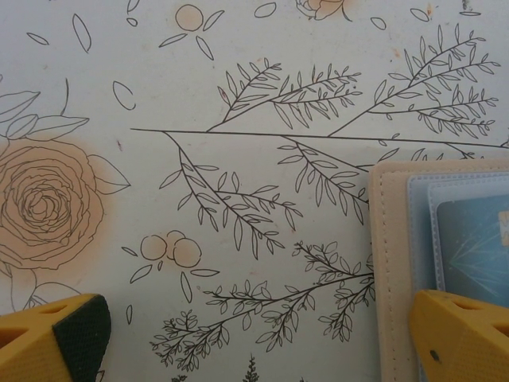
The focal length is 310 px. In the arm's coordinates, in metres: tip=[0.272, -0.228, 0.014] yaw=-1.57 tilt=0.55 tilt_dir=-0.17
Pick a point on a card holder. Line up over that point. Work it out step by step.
Card holder: at (390, 263)
Going straight down, the gripper lands at: (255, 302)
Gap right in the picture ≈ 0.041 m
Gap up in the picture ≈ 0.013 m
Picture right, in the arm's axes = (cos(yaw), sin(yaw)) = (cos(-1.57), sin(-1.57)) = (0.001, -1.000)
Picture up, in the arm's axes = (-sin(yaw), cos(yaw)) = (1.000, 0.001)
Move = gap right × picture right + gap up × picture up = 0.041 × (0.001, -1.000) + 0.013 × (1.000, 0.001) = (0.013, -0.041) m
Goal = tip + move = (0.272, -0.228) + (0.013, -0.041) = (0.285, -0.269) m
Length of the move = √(0.013² + (-0.041)²) = 0.043 m
Lined up before the move (within 0.02 m)? 0.043 ≥ 0.02, so no
